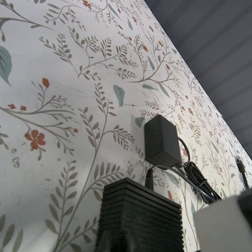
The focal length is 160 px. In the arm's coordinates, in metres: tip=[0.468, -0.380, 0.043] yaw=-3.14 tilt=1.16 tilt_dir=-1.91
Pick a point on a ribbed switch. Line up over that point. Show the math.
Ribbed switch: pixel (141, 215)
Where the gripper would land: (118, 241)
Error right in the image ≈ 0.019 m
Error up in the image ≈ 0.016 m
Image right, in the arm's axes = (cos(yaw), sin(yaw)) = (cos(-3.14), sin(-3.14)) = (-1.000, -0.002)
Image up, in the arm's axes = (-sin(yaw), cos(yaw)) = (0.002, -1.000)
Move = error right × image right + error up × image up = 0.019 × (-1.000, -0.002) + 0.016 × (0.002, -1.000) = (-0.019, -0.016) m
Target = tip + move = (0.468, -0.380) + (-0.019, -0.016) = (0.449, -0.396) m
Distance to move = √((-0.019)² + (-0.016)²) = 0.025 m
Lined up before moving (within 0.02 m)? 0.025 ≥ 0.02, so no
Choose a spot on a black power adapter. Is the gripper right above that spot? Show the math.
Black power adapter: pixel (161, 142)
Where the gripper would land: (118, 241)
Error right in the image ≈ 0.057 m
Error up in the image ≈ 0.088 m
Image right, in the arm's axes = (cos(yaw), sin(yaw)) = (cos(-3.14), sin(-3.14)) = (-1.000, -0.002)
Image up, in the arm's axes = (-sin(yaw), cos(yaw)) = (0.002, -1.000)
Move = error right × image right + error up × image up = 0.057 × (-1.000, -0.002) + 0.088 × (0.002, -1.000) = (-0.057, -0.088) m
Target = tip + move = (0.468, -0.380) + (-0.057, -0.088) = (0.411, -0.468) m
Distance to move = √((-0.057)² + (-0.088)²) = 0.105 m
Lined up (within 0.02 m)? 0.105 ≥ 0.02, so no
